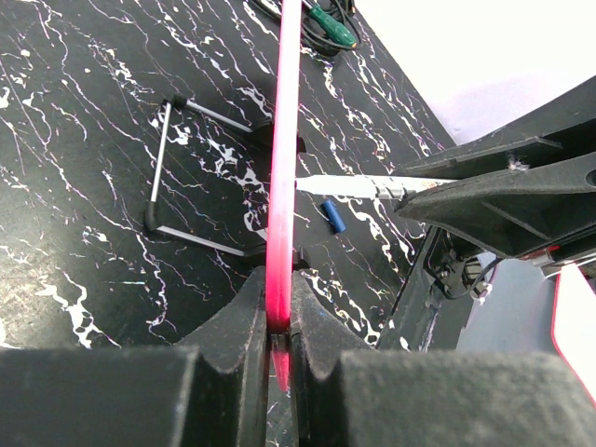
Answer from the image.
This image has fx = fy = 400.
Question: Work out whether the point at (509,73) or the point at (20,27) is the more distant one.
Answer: point at (509,73)

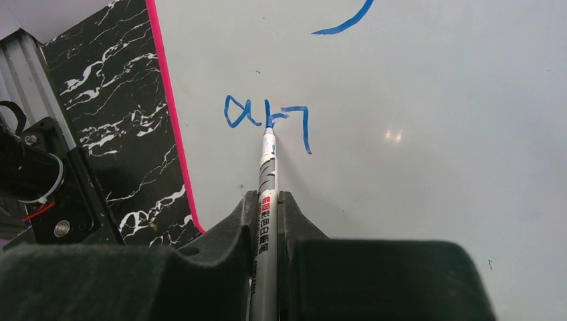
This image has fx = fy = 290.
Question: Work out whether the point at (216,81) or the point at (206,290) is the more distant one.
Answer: point at (216,81)

